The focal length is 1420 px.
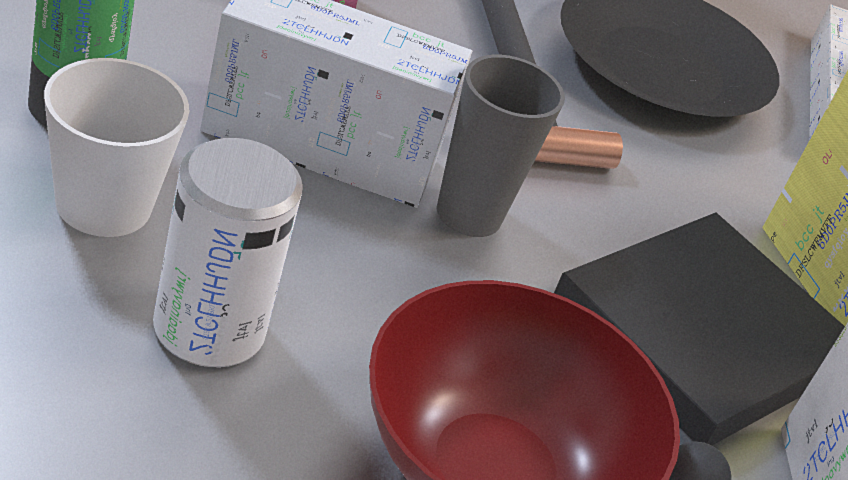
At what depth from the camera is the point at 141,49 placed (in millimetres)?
1021

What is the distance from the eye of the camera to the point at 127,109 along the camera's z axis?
884 millimetres

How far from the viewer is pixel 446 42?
37.20 inches

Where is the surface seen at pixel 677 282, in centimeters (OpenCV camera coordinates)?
(16.7, 2.8, 93.6)

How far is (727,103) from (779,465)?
1.228 feet

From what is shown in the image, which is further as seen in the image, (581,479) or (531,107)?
(531,107)

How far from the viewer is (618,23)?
3.959 ft

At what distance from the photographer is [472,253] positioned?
3.099 ft

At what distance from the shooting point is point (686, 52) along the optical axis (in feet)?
3.94

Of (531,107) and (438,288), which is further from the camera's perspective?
(531,107)

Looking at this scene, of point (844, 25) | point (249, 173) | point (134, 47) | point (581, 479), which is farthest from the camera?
point (844, 25)

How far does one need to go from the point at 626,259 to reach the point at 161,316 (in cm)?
31.6

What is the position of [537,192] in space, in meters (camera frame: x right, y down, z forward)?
(0.081, -0.034, 1.012)

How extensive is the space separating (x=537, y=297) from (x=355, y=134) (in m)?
0.18

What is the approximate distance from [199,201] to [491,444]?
223 mm

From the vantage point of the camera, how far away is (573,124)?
1.09 m

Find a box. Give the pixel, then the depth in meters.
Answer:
[335, 91], 0.922 meters

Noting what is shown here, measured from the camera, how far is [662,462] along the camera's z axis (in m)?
0.77
